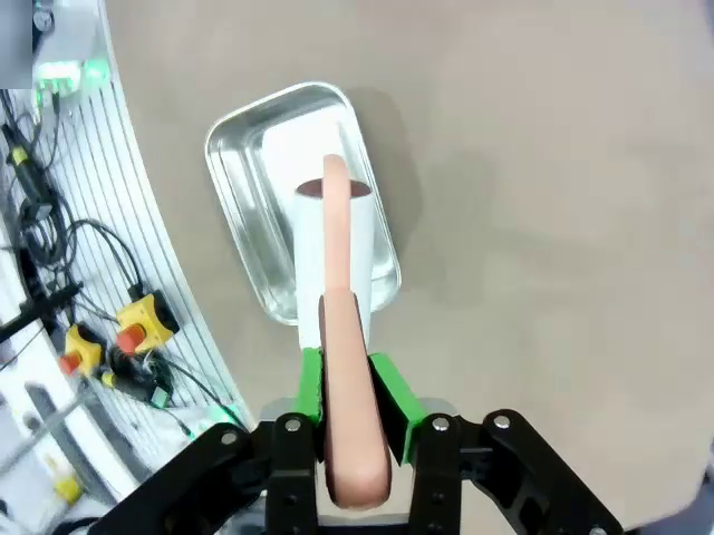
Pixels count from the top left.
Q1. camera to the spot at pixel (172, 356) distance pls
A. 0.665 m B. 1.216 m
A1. A

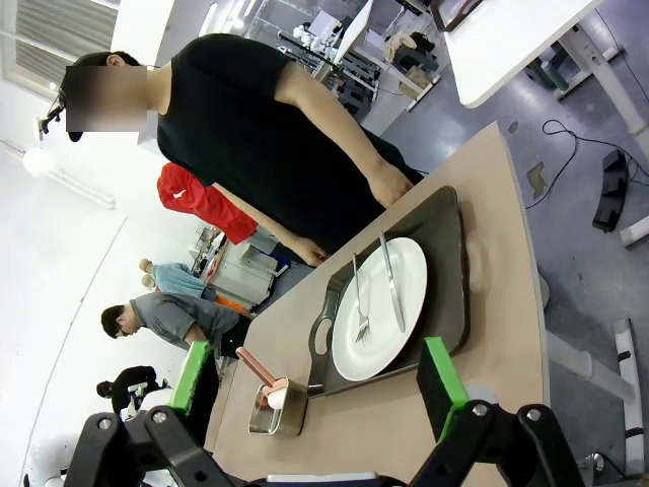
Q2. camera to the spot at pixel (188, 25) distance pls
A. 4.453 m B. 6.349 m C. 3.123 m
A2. C

